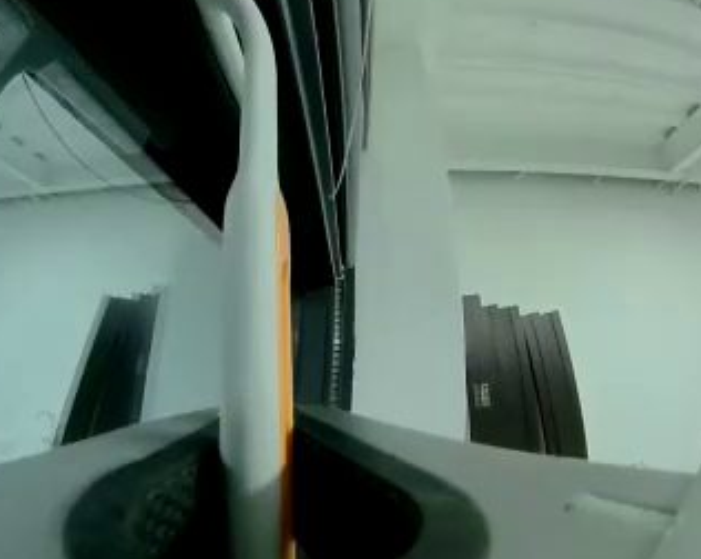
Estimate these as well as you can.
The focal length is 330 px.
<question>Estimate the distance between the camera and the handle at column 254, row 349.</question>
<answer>Close to 8.3cm.</answer>
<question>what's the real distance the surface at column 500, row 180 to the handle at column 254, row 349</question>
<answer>The distance is about 228.6cm.</answer>
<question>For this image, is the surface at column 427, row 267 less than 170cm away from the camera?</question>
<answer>Yes.</answer>
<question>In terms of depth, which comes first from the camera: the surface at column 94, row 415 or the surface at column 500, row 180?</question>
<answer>Closer: the surface at column 94, row 415</answer>
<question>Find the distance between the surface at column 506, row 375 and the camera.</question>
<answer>Estimated at 91.4cm.</answer>
